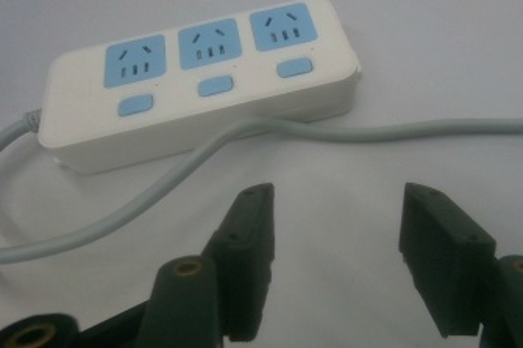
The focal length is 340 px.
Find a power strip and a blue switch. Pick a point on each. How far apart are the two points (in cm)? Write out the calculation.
Power strip: pixel (261, 63), depth ≈ 18.0 cm
Blue switch: pixel (135, 105), depth ≈ 17.3 cm
Offset in the image plane ≈ 6.8 cm
Depth offset = 18.0 − 17.3 = 0.7 cm
Total distance = √(offset in the image plane² + depth offset²) = √(6.8² + 0.7²) = 6.8 cm
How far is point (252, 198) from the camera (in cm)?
9.3
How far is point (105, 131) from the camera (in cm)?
16.7
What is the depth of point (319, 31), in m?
0.19
